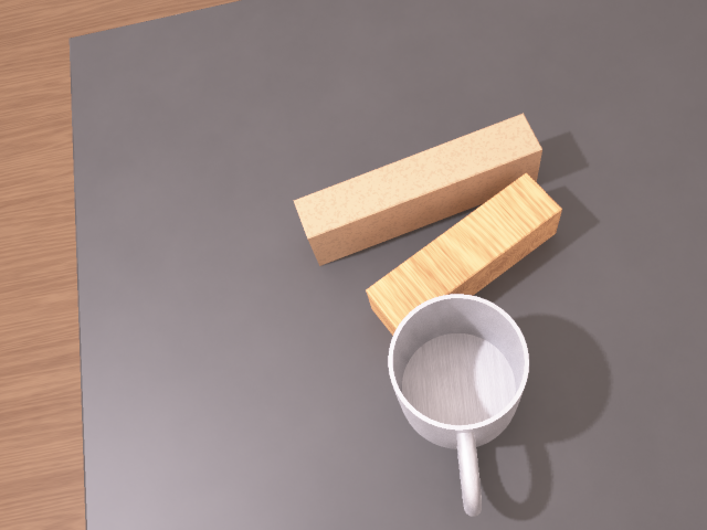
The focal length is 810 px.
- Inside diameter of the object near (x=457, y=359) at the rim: 3 in
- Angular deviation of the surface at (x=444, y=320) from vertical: 1 degree
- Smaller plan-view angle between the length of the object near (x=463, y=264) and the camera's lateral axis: 36 degrees
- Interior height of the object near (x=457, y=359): 3 in
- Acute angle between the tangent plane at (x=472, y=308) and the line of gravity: 0 degrees
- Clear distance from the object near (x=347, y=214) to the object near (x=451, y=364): 3 in
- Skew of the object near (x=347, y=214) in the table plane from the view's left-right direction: 20 degrees
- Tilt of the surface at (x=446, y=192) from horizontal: 90 degrees
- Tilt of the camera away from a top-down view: 23 degrees
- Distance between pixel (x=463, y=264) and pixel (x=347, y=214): 3 in
